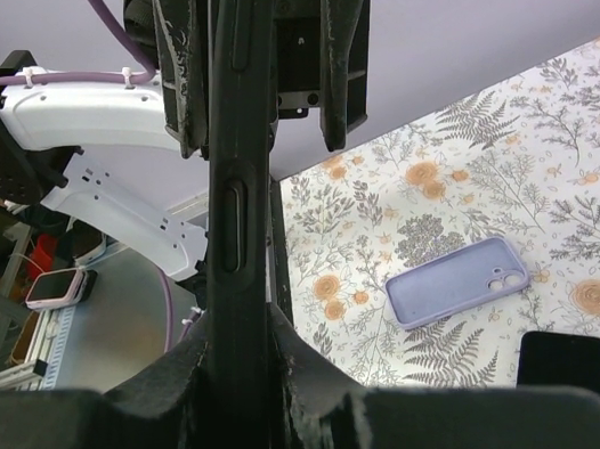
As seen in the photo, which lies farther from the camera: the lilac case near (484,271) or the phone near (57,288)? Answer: the phone
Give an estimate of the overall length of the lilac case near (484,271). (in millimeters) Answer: 152 millimeters
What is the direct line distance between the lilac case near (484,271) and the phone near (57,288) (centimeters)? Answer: 79.7 centimeters
